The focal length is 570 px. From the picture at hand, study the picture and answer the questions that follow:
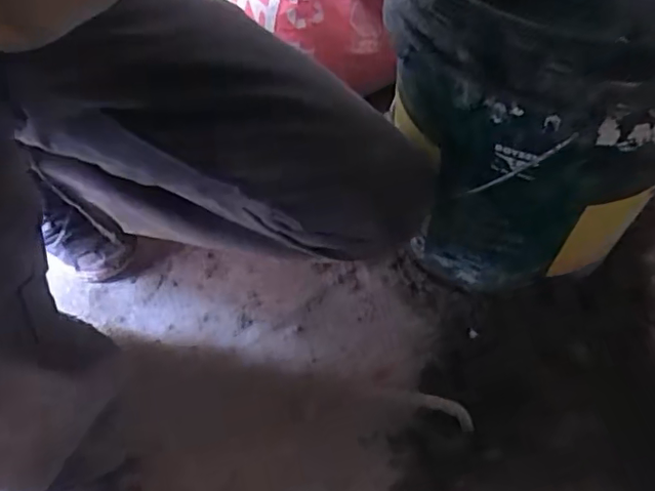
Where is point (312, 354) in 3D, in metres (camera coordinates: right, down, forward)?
(-0.015, 0.108, 0.565)

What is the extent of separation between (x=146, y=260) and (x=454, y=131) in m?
0.369

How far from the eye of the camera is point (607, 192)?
459mm

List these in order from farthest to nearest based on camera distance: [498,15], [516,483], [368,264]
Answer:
[368,264] → [516,483] → [498,15]

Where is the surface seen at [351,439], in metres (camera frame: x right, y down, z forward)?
(0.022, 0.175, 0.512)

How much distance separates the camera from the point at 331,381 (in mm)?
546

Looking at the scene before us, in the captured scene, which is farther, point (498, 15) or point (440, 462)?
point (440, 462)

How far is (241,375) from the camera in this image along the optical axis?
1.811ft

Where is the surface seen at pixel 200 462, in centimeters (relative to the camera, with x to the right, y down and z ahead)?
(-11.0, 18.9, 49.6)

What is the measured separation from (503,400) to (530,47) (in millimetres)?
311

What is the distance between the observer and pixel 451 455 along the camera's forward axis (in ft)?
1.626

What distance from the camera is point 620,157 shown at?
427 mm

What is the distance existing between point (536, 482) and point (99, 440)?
360 mm

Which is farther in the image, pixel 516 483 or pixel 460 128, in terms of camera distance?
pixel 516 483

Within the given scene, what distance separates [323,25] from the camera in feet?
2.283

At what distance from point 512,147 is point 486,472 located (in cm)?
27.7

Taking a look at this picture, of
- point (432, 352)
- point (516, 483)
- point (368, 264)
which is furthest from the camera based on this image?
point (368, 264)

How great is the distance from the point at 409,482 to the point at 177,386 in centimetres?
23.1

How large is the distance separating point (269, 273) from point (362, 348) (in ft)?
0.435

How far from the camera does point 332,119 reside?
441mm

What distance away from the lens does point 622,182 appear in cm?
45.3

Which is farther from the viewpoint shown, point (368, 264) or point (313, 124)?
point (368, 264)

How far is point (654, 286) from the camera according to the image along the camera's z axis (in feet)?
1.970
